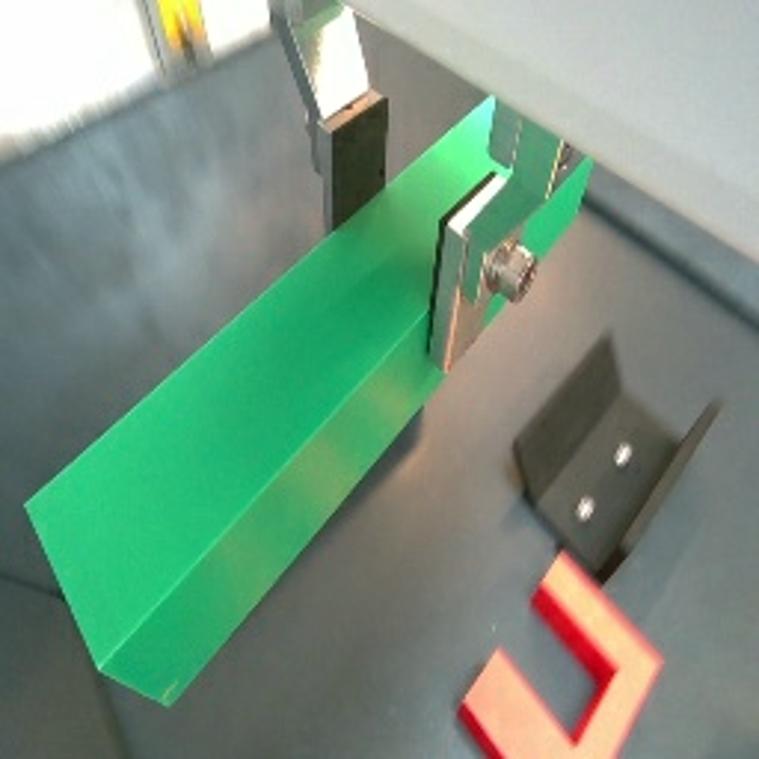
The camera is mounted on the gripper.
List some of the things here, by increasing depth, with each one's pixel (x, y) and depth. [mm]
1. red U-shaped block: [502, 710], 251 mm
2. black metal bracket: [597, 466], 346 mm

